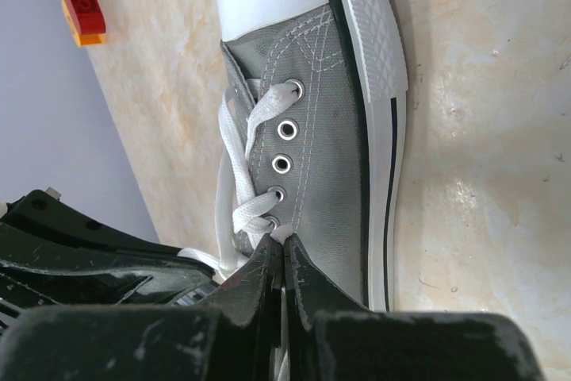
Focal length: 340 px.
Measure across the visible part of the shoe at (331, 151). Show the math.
Physical size: about 8.1 cm
Opposite edges: (224, 144), (401, 156)
Apparent size = sqrt((401 - 224)^2 + (156 - 144)^2) = 177 px
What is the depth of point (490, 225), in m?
0.138
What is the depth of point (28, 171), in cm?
60.6
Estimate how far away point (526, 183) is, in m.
0.122
